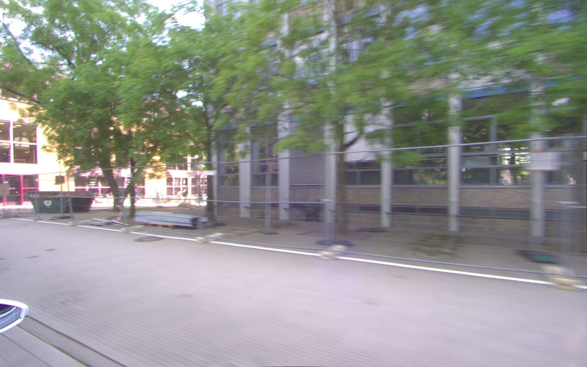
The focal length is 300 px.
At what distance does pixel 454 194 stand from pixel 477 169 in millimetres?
1368

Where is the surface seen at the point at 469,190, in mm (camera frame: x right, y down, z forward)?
(7011, 44, 12001)

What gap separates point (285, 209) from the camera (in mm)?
16199

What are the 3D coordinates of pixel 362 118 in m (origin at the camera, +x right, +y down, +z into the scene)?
(1.19, -1.18, 5.24)

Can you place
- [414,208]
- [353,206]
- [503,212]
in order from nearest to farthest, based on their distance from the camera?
[503,212] < [414,208] < [353,206]

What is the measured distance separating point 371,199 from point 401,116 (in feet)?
21.6

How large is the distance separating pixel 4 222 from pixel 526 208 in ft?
69.2

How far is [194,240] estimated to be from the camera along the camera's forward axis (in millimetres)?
7958

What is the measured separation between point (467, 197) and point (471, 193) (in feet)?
0.72

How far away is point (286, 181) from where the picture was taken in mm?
16371

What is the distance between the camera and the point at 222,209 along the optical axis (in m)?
18.9

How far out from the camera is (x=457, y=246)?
6921mm

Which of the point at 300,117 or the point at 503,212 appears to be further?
the point at 503,212

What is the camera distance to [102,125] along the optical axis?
42.1 feet

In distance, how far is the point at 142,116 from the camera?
9073 millimetres

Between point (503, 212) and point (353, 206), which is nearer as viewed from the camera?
point (503, 212)

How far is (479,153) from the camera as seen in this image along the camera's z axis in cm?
1187

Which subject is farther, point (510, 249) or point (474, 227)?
point (474, 227)

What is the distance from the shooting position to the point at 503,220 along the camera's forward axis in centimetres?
1141

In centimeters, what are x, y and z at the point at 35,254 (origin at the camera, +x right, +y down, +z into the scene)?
(-598, 144, 693)

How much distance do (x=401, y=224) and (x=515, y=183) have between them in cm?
443

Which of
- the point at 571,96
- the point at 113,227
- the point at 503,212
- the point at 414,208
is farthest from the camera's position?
the point at 414,208

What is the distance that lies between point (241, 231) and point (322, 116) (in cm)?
518
